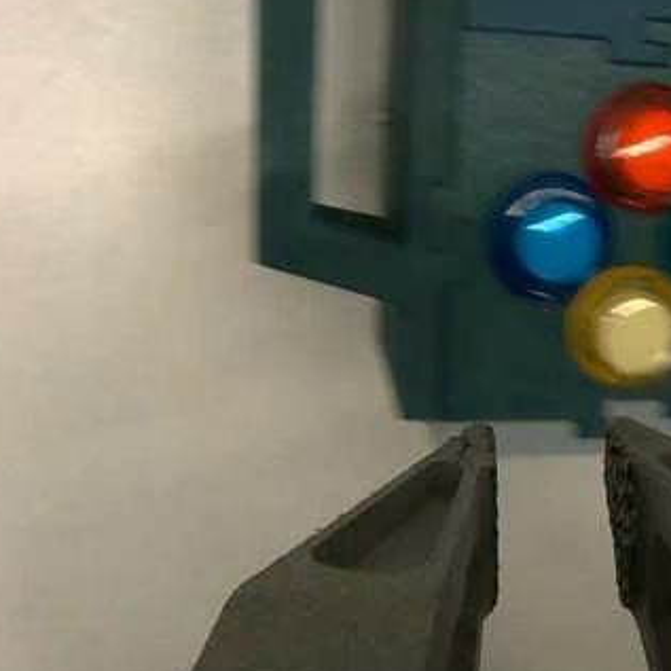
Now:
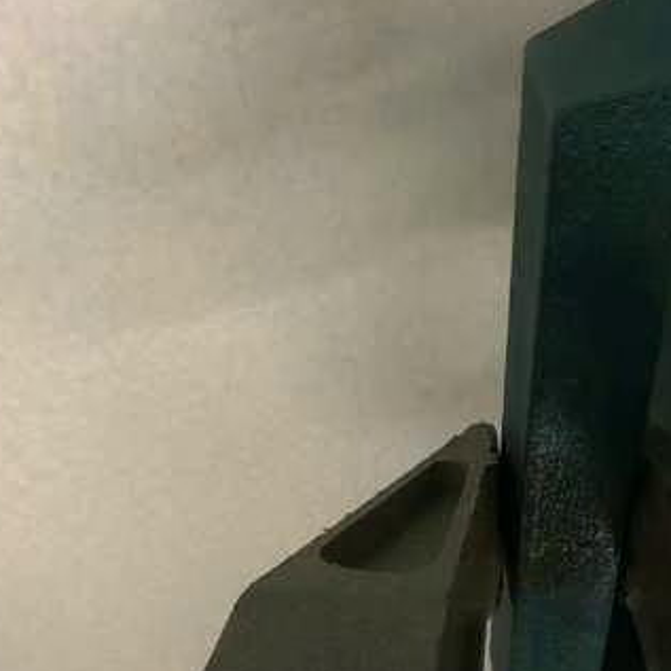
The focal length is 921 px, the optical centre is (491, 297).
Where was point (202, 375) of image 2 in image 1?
[70, 169]
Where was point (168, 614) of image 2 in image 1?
[13, 431]
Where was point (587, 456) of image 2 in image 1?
moved
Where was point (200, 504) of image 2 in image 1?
[55, 302]
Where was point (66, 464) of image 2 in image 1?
out of view
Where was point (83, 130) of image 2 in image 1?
out of view
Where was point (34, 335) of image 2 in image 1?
out of view
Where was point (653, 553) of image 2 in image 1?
on the gripper
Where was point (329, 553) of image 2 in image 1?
on the gripper
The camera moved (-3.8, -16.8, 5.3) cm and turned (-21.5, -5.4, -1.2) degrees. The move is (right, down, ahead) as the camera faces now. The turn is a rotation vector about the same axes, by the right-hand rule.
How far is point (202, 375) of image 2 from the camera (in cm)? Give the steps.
In image 1: (70, 169)
Lens distortion: small
With the camera's turn undone = (70, 169) rotated by (21.5, 5.4, 1.2) degrees = (130, -218)
Disparity in y = -218 - 375 = -593 px
Pixels from centre = -218 - 297 = -515 px
Depth = (focal length * move down - pixels from centre * move ahead) / disparity = (921 * (-16.8) - (-515) * 5.3) / (-593) = (-15472.8 - (-2729.5)) / (-593) = -12743.3 / (-593) = 21.5 cm
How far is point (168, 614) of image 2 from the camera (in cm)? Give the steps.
In image 1: (13, 431)
Lens distortion: small
With the camera's turn undone = (13, 431) rotated by (21.5, 5.4, 1.2) degrees = (113, 73)
Disparity in y = 73 - 614 = -541 px
Pixels from centre = 73 - 297 = -224 px
Depth = (focal length * move down - pixels from centre * move ahead) / disparity = (921 * (-16.8) - (-224) * 5.3) / (-541) = (-15472.8 - (-1187.2)) / (-541) = -14285.6 / (-541) = 26.4 cm
